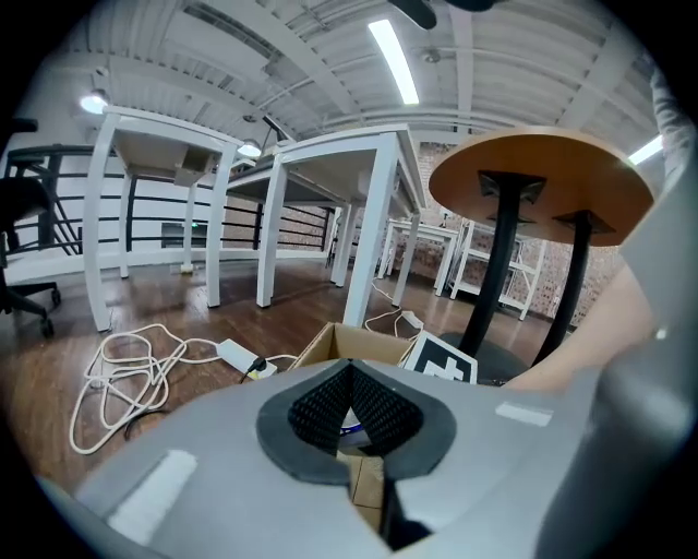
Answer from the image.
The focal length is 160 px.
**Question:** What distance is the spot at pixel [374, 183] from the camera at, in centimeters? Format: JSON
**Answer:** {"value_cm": 42.1}

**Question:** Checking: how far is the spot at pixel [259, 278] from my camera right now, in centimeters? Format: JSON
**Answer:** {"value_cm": 73.4}

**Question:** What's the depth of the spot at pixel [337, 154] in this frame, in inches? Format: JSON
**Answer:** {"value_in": 19.1}

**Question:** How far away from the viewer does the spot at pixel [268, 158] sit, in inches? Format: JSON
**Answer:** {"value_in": 31.2}

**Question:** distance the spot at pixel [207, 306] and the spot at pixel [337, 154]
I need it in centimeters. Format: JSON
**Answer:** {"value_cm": 86.1}

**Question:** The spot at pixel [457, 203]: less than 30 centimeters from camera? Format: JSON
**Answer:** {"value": false}

